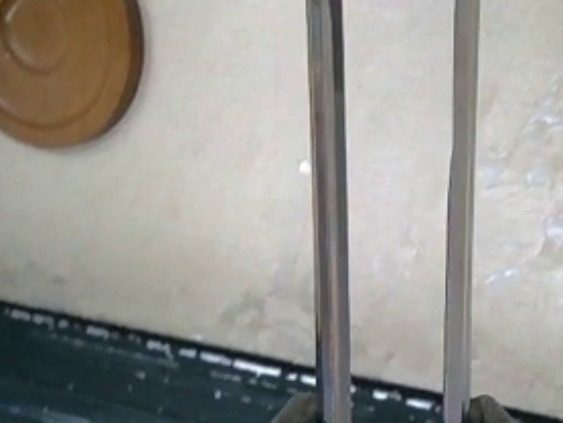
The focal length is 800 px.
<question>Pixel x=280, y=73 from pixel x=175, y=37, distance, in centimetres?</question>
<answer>5.4 centimetres</answer>
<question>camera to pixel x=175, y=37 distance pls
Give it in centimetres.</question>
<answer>38.2 centimetres</answer>
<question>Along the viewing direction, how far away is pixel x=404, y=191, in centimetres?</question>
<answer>34.8 centimetres</answer>
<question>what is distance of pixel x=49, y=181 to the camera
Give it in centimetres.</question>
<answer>43.6 centimetres</answer>
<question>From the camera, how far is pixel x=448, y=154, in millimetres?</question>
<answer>335 millimetres</answer>
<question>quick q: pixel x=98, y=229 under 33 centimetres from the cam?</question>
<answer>nope</answer>
